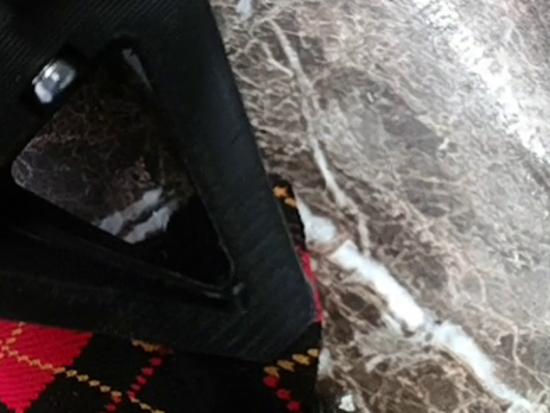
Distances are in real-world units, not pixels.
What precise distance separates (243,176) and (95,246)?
0.03 meters

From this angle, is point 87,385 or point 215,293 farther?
point 87,385

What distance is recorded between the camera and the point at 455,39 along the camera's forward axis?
3.60 inches

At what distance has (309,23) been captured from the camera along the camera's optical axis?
98mm

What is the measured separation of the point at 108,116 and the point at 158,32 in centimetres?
6.4

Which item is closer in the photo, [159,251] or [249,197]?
[249,197]

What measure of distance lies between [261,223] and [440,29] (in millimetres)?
57

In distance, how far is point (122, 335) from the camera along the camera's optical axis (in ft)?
0.24

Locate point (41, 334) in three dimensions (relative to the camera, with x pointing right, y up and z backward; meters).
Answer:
(-0.058, -0.033, -0.108)

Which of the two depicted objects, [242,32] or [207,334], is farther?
[242,32]

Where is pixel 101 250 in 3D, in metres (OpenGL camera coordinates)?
(-0.029, -0.008, -0.078)

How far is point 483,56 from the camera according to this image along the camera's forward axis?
9.0 cm

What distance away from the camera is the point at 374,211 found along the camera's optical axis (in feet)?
0.32

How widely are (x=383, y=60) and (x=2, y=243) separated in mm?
79

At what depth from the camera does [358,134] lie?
0.319 feet

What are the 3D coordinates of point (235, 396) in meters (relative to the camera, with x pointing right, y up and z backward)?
(-0.008, -0.038, -0.091)

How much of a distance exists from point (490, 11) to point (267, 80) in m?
0.05

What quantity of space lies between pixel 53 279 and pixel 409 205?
6.8 centimetres

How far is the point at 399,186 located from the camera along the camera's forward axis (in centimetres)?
9.6

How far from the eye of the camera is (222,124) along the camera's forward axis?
0.06 metres

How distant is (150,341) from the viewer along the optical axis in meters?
0.08
